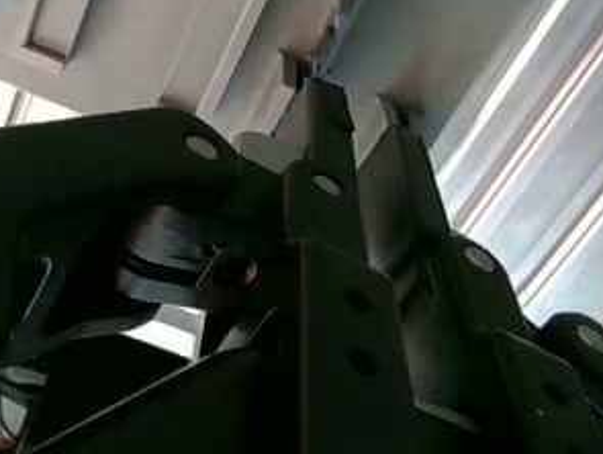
Q: Which is nearest the camera out of the spot at pixel (225, 103) and the spot at pixel (336, 450)?
A: the spot at pixel (336, 450)
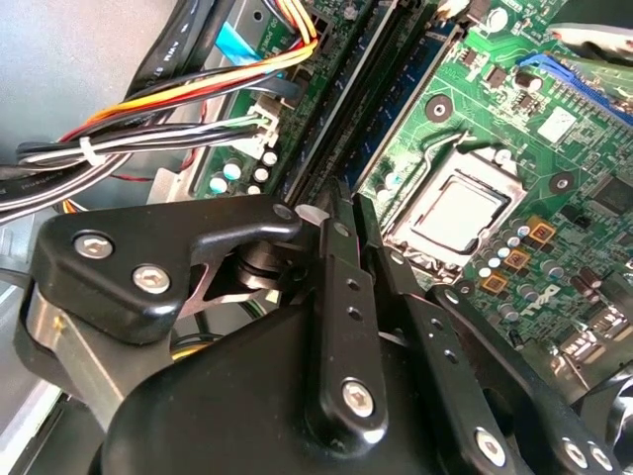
Q: Which is nearest the camera out of the spot at pixel (256, 169) and the spot at pixel (528, 356)?
A: the spot at pixel (256, 169)
